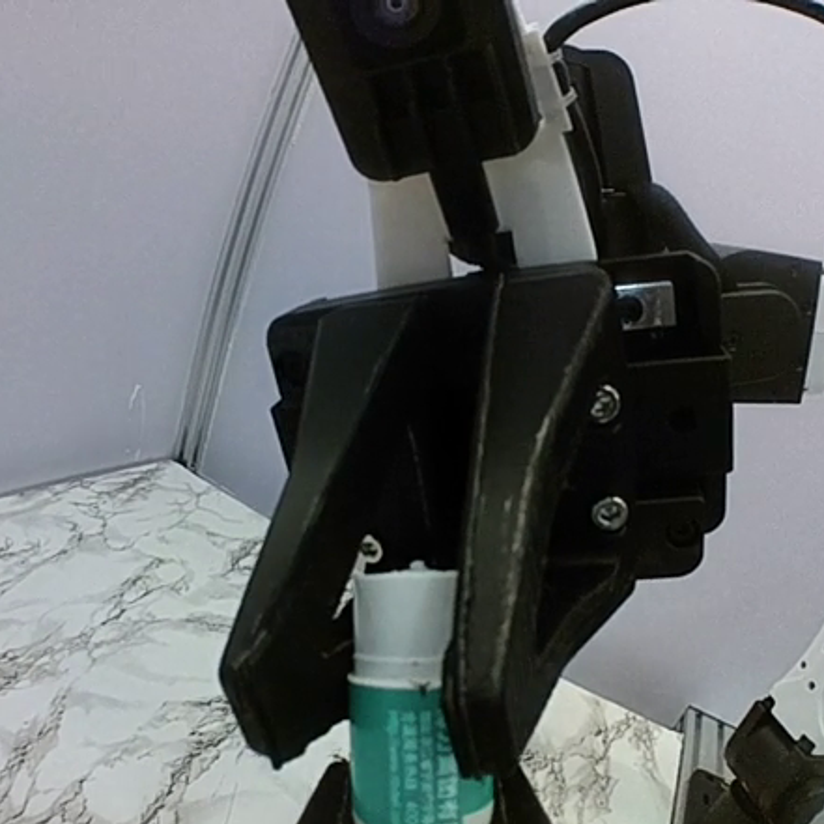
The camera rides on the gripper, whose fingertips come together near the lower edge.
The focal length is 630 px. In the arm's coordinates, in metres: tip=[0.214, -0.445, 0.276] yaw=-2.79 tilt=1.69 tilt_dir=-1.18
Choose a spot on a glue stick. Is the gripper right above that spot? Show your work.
Glue stick: at (412, 767)
Spot straight below the gripper: (425, 790)
Gap right in the picture ~ -0.009 m
Gap up in the picture ~ -0.017 m (as if seen from straight overhead; perspective puts the point's pixel above the landing spot)
Picture right, in the arm's axes = (cos(yaw), sin(yaw)) = (cos(-2.79), sin(-2.79)) = (-0.939, -0.344)
Picture up, in the arm's axes = (-sin(yaw), cos(yaw)) = (0.344, -0.939)
Move = gap right * picture right + gap up * picture up = -0.009 * (-0.939, -0.344) + (-0.017) * (0.344, -0.939) = (0.003, 0.019) m
New position = tip + move = (0.214, -0.445) + (0.003, 0.019) = (0.217, -0.426) m
Distance to move = sqrt(0.003**2 + 0.019**2) = 0.019 m
Lined up (within 0.02 m)? 0.019 < 0.02, so yes
